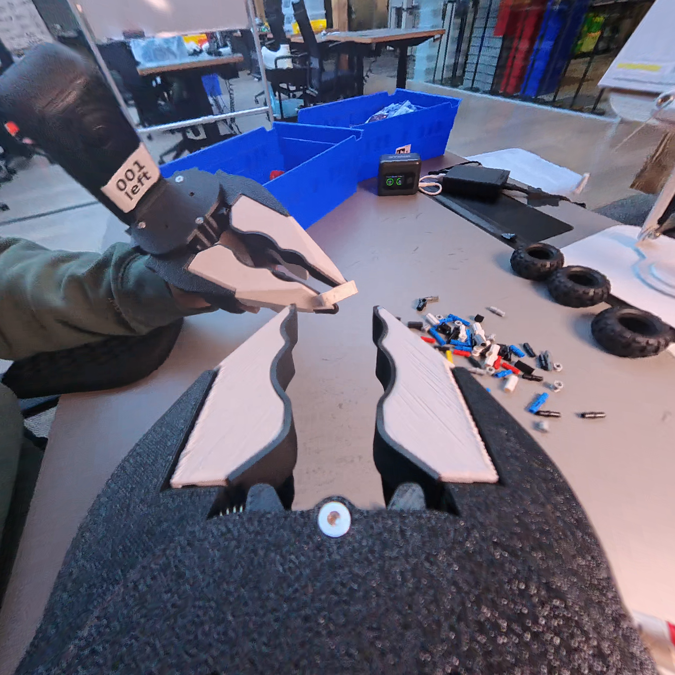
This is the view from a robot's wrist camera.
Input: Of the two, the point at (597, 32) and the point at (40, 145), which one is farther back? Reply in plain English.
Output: Of the point at (597, 32) and the point at (40, 145), the more distant from the viewpoint is the point at (597, 32).
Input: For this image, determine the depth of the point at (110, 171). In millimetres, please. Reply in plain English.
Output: Measured from the camera, the point at (110, 171) is 166 mm away.
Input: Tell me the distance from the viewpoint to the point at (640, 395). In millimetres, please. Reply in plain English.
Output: As far as I can tell, the point at (640, 395) is 245 mm from the camera.
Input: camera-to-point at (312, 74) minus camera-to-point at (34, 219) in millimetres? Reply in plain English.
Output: The extra depth of the point at (312, 74) over the point at (34, 219) is 614 mm.
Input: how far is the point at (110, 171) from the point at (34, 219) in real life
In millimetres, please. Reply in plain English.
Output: Measured point to point, the point at (34, 219) and the point at (110, 171) are 3304 mm apart.
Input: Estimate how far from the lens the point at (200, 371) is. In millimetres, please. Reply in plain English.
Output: The depth of the point at (200, 371) is 300 mm.
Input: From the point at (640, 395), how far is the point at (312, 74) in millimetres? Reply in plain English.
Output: As the crow flies, the point at (640, 395) to the point at (312, 74) is 3900 mm.
